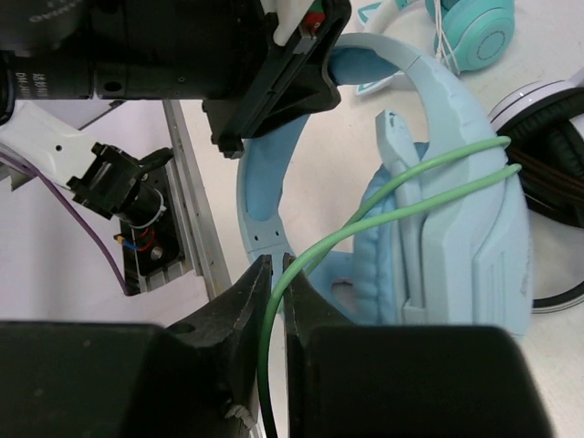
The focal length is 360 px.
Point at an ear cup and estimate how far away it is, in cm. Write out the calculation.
Pixel: (479, 26)
Edge pixels: (445, 35), (513, 35)
Size in pixels = 513 - 445 = 68 px
Actual size ≈ 7.4 cm
Depth = focal length × actual size / size in pixels = 360 × 7.4 / 68 = 39.2 cm
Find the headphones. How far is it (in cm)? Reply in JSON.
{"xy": [451, 264], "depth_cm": 13.4}
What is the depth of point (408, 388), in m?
0.03
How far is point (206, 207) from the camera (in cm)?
51.9
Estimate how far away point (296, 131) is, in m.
0.25
